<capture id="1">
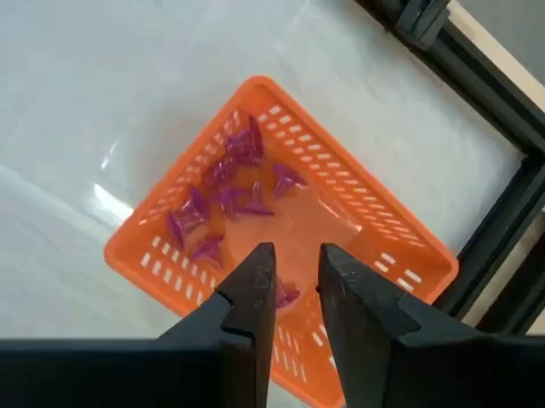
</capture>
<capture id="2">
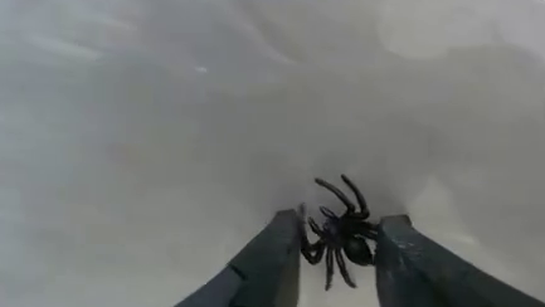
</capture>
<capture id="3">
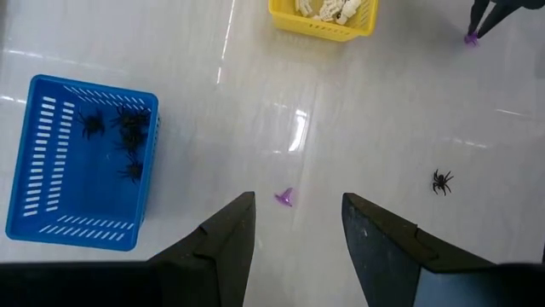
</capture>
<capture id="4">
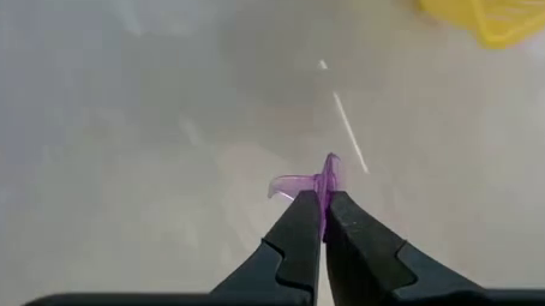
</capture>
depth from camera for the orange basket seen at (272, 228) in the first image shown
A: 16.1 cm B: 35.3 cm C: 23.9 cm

C

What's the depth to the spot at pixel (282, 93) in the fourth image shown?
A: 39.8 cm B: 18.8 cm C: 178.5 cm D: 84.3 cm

B

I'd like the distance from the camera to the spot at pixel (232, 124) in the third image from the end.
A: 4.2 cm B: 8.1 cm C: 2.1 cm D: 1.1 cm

B

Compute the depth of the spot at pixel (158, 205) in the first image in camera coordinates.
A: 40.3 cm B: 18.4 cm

B

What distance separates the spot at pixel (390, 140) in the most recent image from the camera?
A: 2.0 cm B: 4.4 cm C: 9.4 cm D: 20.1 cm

D

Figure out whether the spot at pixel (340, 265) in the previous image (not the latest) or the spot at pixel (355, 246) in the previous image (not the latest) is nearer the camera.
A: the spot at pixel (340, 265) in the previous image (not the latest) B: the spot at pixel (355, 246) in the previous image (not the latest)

B

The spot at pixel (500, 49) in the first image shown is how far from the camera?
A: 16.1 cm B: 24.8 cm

B

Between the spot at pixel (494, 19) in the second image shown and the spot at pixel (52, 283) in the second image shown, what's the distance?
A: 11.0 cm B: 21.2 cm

A

